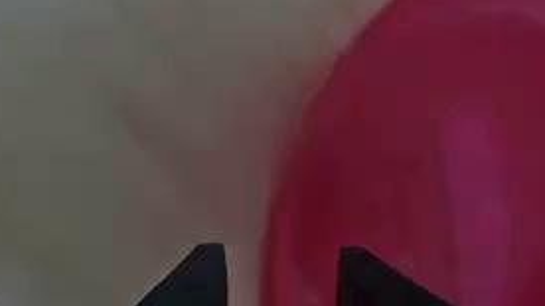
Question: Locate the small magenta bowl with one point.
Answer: (504, 178)

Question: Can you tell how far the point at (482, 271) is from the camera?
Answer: 15.7 centimeters.

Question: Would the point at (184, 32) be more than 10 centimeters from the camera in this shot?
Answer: Yes.

